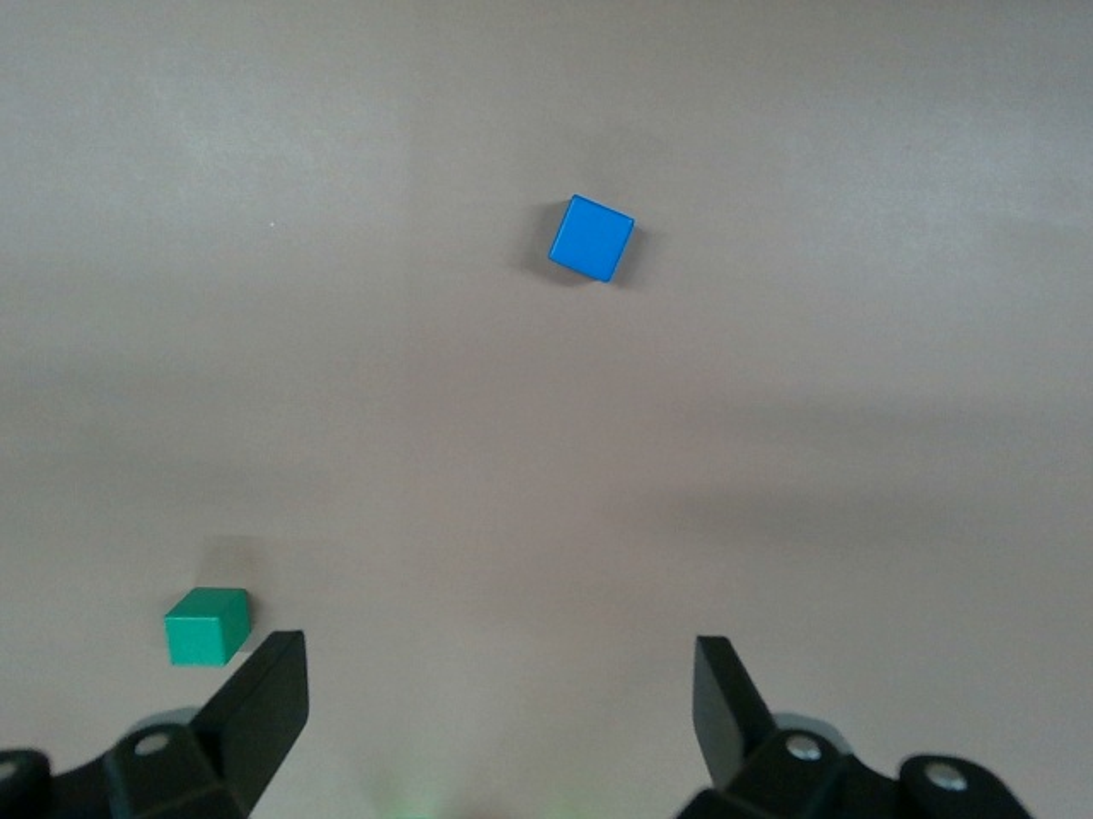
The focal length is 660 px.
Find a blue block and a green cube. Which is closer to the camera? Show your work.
Blue block: pixel (593, 231), depth ≈ 48.4 cm
Green cube: pixel (207, 623), depth ≈ 56.4 cm
Comparison: 48.4 < 56.4
Answer: blue block
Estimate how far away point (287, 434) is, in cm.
57.1
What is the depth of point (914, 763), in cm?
9.8
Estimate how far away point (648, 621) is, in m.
0.62
